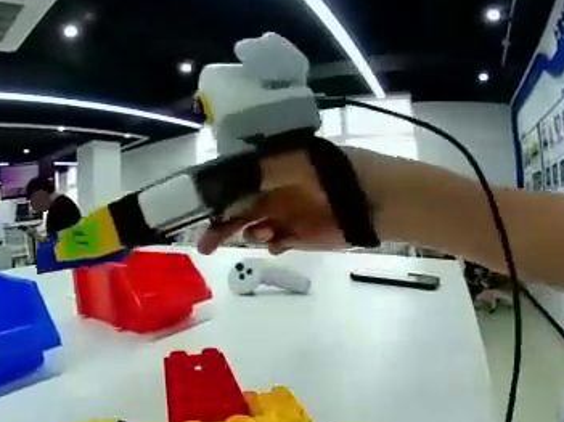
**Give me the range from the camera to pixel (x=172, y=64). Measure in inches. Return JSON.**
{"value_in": 148.0}

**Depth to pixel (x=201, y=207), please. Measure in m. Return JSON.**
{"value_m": 0.174}

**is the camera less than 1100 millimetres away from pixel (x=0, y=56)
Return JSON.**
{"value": false}

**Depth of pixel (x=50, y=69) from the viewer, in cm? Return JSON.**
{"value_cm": 294.8}

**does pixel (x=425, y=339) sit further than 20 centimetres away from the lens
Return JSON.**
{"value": true}

